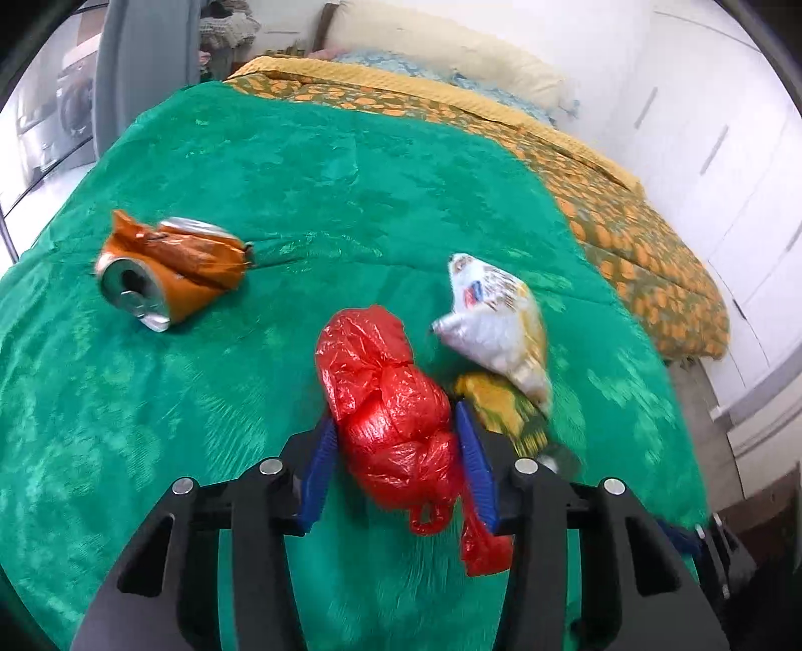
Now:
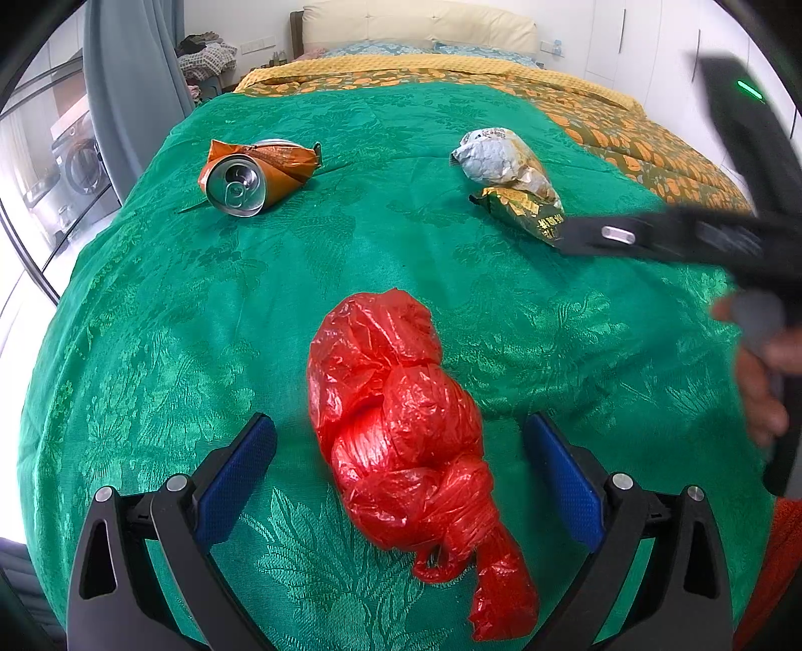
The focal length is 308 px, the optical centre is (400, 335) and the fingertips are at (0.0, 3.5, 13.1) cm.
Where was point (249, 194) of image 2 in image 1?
[151, 307]
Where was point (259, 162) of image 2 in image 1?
[159, 272]
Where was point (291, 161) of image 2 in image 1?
[211, 265]
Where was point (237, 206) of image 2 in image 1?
[139, 316]
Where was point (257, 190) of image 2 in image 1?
[159, 305]
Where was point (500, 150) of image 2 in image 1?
[503, 335]
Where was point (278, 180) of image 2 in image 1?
[188, 294]
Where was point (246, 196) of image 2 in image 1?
[148, 308]
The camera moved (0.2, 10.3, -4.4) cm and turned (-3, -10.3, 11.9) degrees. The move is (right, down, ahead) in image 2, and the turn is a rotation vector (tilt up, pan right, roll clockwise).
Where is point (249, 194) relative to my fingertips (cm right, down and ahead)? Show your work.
Same point in image 1: (151, 307)
Lens distortion: too large to triangulate
Depth: about 18.1 cm
Right of the camera: about -10.6 cm
Down from the camera: about -9.9 cm
Offset = (right, down, depth) - fingertips = (-10.6, -9.9, 18.1) - (0.0, 3.5, 13.1) = (-10.6, -13.4, 5.0) cm
Between the fingers? no
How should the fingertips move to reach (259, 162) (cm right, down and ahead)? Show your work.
Same point in image 1: (159, 272)
Lens distortion: too large to triangulate
Depth: about 16.7 cm
Right of the camera: about -9.5 cm
Down from the camera: about -11.6 cm
Offset = (right, down, depth) - fingertips = (-9.5, -11.6, 16.7) - (0.0, 3.5, 13.1) = (-9.5, -15.1, 3.6) cm
Between the fingers? no
